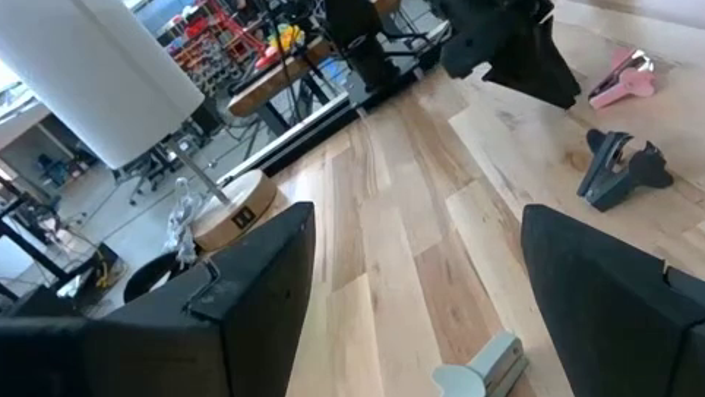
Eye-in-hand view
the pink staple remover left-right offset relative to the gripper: 19 centimetres right
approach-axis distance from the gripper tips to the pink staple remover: 28 centimetres
